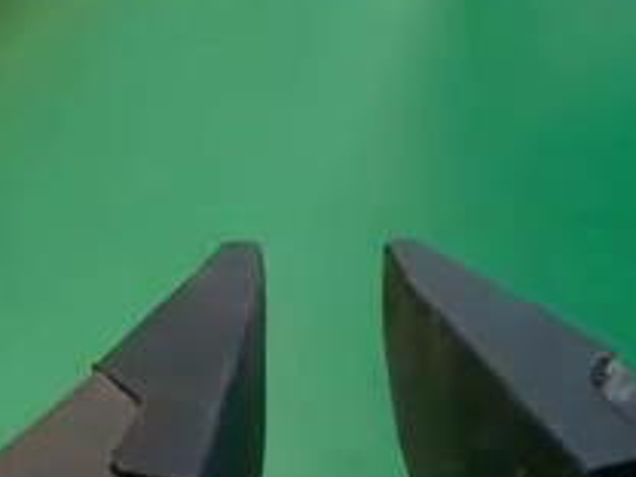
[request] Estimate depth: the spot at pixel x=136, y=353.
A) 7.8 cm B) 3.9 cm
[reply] A
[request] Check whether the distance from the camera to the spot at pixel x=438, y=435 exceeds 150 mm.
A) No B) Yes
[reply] A
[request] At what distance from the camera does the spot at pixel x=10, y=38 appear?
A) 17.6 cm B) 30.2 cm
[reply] B
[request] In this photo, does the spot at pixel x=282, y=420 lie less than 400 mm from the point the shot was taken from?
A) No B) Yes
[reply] B
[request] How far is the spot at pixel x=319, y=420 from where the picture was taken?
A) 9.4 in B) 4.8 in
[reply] A
